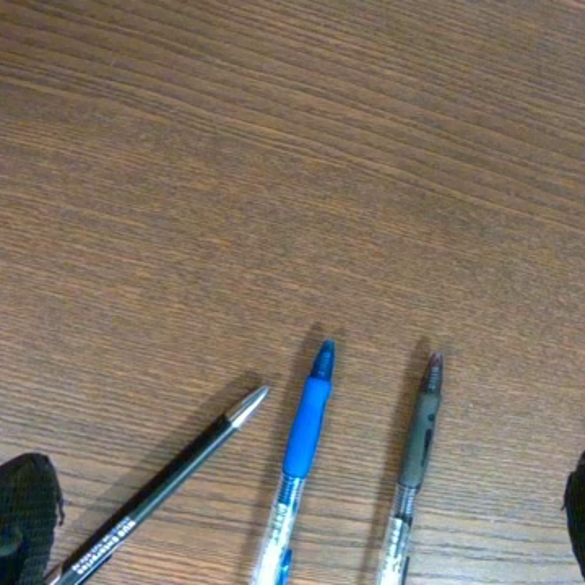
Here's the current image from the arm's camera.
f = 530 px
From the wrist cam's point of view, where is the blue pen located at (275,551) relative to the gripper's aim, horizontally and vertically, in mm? left 18 and down 119
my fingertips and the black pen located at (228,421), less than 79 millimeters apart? no
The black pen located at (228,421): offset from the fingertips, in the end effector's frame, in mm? left 37, down 70 and forward 100
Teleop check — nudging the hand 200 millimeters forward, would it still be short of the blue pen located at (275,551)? no
